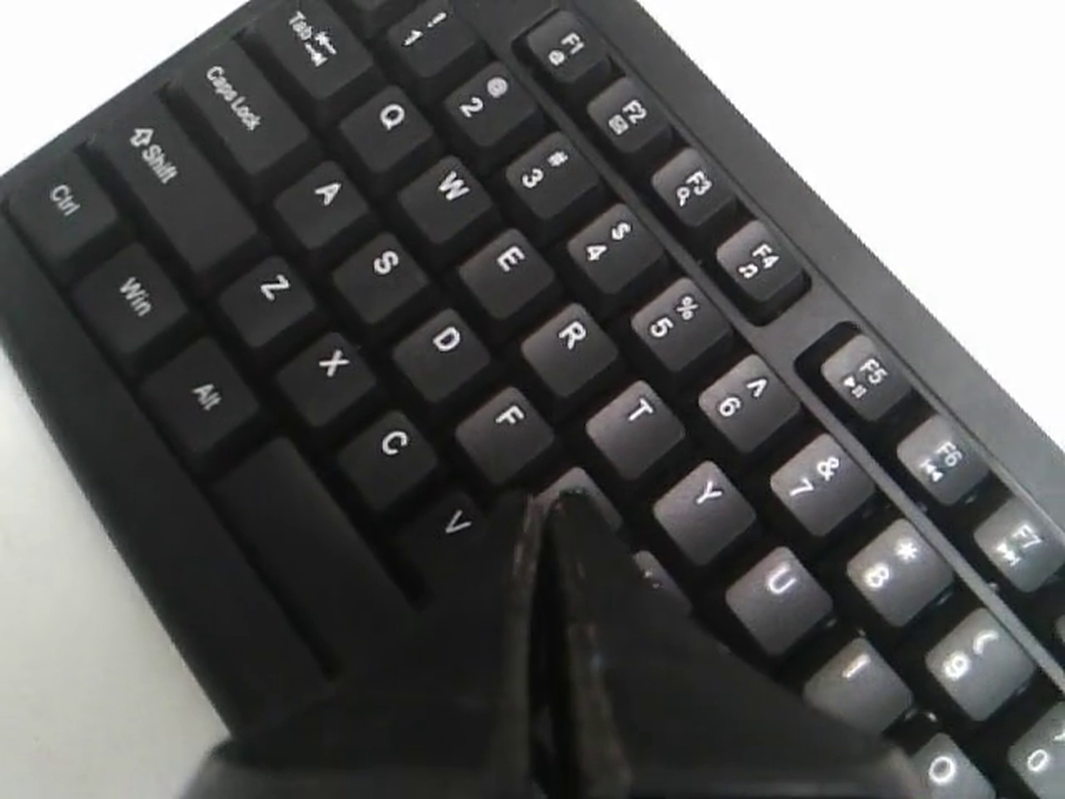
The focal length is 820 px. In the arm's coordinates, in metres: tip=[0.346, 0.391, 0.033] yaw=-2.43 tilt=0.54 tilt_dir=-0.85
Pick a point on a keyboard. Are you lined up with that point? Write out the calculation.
Keyboard: pixel (386, 265)
Spot straight below the gripper: (538, 582)
Offset right in the picture ~ -0.030 m
Offset up in the picture ~ 0.059 m
Picture right, in the arm's axes = (cos(yaw), sin(yaw)) = (cos(-2.43), sin(-2.43)) = (-0.757, -0.653)
Picture up, in the arm's axes = (-sin(yaw), cos(yaw)) = (0.653, -0.757)
Move = offset right * picture right + offset up * picture up = -0.030 * (-0.757, -0.653) + 0.059 * (0.653, -0.757) = (0.061, -0.025) m
New position = tip + move = (0.346, 0.391) + (0.061, -0.025) = (0.407, 0.366) m
Length of the move = sqrt(0.061**2 + (-0.025)**2) = 0.066 m
Lined up (within 0.02 m)? 0.066 >= 0.02, so no
